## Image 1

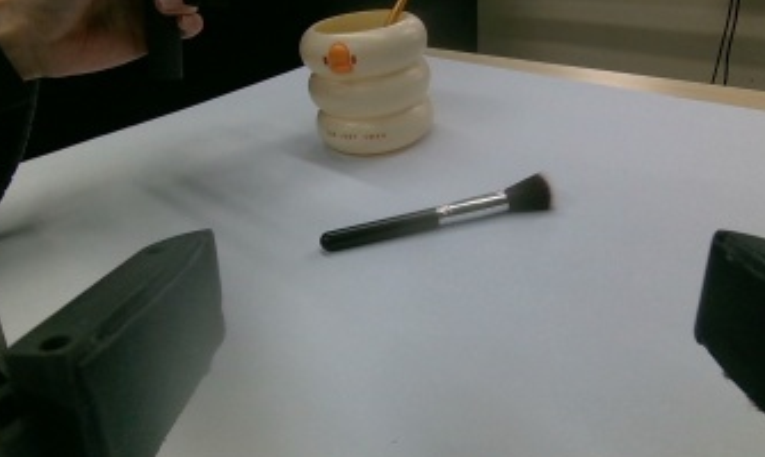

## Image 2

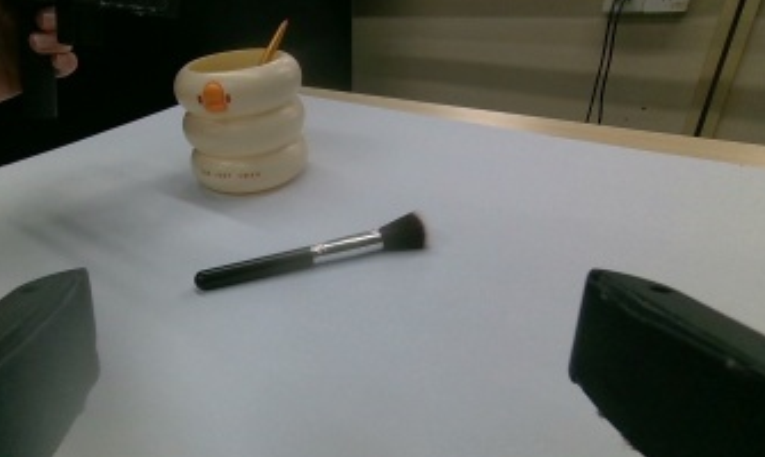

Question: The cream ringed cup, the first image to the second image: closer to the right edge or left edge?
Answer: left edge

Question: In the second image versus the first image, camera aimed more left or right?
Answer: right

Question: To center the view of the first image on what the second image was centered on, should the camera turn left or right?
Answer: right

